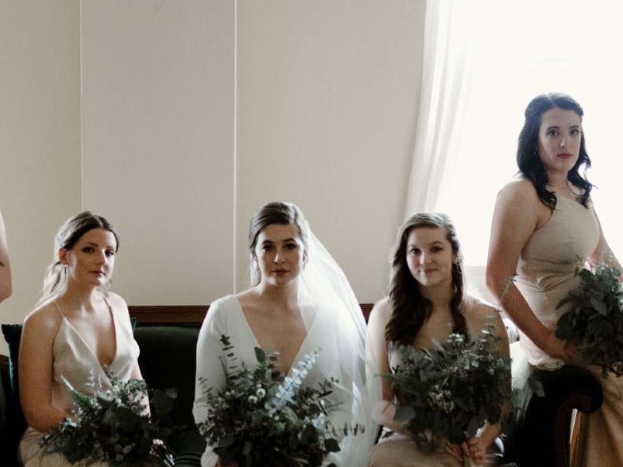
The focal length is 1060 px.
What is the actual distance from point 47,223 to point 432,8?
2.13m

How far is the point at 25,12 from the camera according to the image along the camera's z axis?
508 centimetres

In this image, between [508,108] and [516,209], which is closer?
[516,209]

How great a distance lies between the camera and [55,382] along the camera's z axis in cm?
353

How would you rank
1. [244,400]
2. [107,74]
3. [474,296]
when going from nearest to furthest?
1. [244,400]
2. [474,296]
3. [107,74]

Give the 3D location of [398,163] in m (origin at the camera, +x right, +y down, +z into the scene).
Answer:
(0.42, -0.34, 5.20)

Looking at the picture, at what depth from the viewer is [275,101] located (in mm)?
5174

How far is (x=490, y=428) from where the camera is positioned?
11.6ft

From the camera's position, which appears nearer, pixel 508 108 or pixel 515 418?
pixel 515 418

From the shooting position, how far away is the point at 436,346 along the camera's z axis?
3.46m

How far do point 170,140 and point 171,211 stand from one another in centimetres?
31

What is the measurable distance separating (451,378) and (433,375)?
0.19 feet

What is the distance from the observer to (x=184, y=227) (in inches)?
182

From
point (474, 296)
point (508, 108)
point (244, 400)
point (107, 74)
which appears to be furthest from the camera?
point (508, 108)

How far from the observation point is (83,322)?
11.8 feet

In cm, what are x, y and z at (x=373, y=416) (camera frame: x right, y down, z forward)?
(21, 62, 360)

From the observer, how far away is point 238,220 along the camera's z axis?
5108 mm

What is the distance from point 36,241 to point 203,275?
1.02m

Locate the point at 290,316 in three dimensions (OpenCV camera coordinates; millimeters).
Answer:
(-72, 283, 3614)

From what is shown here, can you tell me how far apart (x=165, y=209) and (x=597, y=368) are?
6.38ft

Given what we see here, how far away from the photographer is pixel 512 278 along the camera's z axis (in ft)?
12.5

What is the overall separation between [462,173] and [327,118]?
74 centimetres

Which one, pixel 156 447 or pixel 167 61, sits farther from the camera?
pixel 167 61
